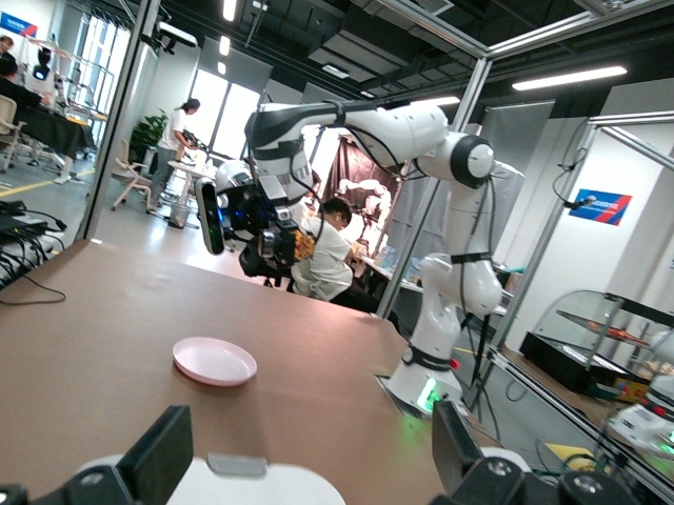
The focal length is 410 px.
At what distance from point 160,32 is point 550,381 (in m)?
1.930

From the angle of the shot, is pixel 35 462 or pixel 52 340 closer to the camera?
pixel 35 462

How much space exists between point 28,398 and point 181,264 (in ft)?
3.052

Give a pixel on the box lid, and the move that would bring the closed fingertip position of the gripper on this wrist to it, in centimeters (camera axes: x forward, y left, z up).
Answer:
(238, 464), offset (47.5, 15.0, -26.5)

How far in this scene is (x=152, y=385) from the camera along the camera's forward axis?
766 millimetres

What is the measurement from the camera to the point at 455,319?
44.08 inches

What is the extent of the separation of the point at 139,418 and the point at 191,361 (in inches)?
8.30

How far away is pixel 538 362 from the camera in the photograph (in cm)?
185.3

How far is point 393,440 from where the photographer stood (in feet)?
2.894

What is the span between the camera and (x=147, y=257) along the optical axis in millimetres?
1466

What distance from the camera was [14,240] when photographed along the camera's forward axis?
1127mm

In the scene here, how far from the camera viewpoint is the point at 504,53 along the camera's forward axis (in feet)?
5.091

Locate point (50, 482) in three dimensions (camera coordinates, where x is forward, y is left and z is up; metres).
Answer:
(0.505, 0.361, -0.281)

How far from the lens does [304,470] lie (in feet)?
2.225

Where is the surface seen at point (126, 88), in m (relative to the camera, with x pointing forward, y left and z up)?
(1.312, 0.692, 0.545)

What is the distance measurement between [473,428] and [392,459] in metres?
0.363

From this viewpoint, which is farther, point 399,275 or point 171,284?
point 399,275

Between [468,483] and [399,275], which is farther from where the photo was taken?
[399,275]
